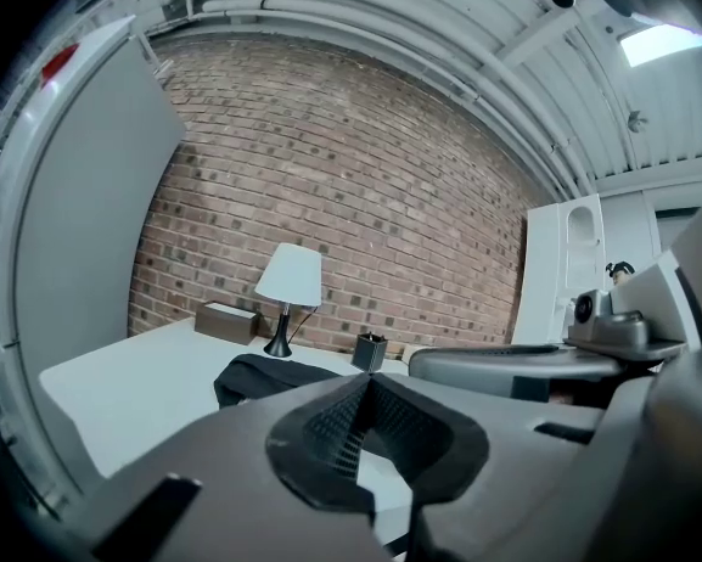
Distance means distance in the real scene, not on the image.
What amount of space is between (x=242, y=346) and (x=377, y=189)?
84.4cm

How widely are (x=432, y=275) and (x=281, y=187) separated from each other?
807 mm

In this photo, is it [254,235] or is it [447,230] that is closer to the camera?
[254,235]

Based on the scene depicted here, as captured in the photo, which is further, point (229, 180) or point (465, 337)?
point (465, 337)

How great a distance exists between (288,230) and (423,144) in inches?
34.54

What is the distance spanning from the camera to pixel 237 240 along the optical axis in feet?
2.216

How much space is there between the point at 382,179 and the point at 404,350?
840mm

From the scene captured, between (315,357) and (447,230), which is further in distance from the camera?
(447,230)

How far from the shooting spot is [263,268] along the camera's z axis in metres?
0.701

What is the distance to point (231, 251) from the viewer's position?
2.202ft

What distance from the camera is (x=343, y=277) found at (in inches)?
30.46

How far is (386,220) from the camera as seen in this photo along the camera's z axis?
0.811 meters

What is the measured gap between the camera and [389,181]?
811 millimetres

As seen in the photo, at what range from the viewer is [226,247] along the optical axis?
666 mm

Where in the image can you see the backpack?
(262, 375)

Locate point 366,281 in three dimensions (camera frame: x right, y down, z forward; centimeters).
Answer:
(6.8, 0.3, 79.7)

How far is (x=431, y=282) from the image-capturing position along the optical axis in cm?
87.2

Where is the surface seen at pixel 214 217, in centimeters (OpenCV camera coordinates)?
(-56.0, -26.1, 64.9)
